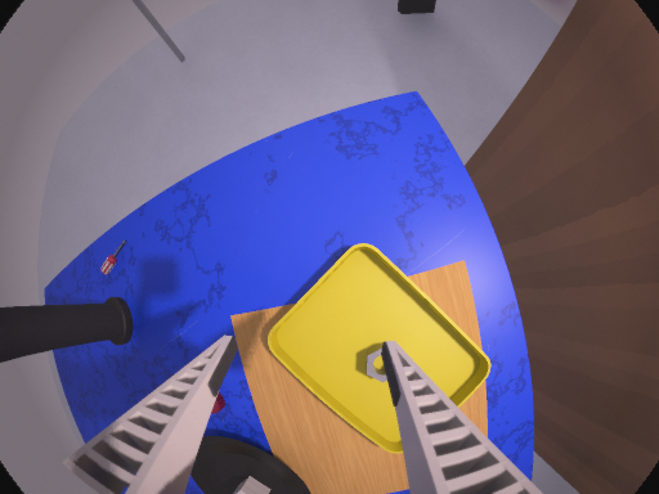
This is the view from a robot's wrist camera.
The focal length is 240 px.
Question: The screwdriver at (111, 260) — depth?
Answer: 32.7 centimeters

Question: How far off is the nut at (371, 369) from the plate at (238, 465)?
Answer: 28.0 centimeters

Question: Give me the depth of the plate at (238, 465).
Answer: 25.6 centimeters

Question: How far does the camera sit from the tray at (361, 326)?
Answer: 27.4 centimeters

Question: How much distance lies between the surface at (595, 282) and the screwdriver at (111, 260), point to point?
Answer: 100.0 centimeters

Question: the camera and the nut at (371, 369) more than 12 centimeters apart? Return a boolean.
Answer: True

Question: What's the distance to the surface at (328, 411) from the camera position?
Answer: 26.4 centimeters

Question: The surface at (595, 282) vs the surface at (108, 187), which is nearer the lens?
Answer: The surface at (595, 282)

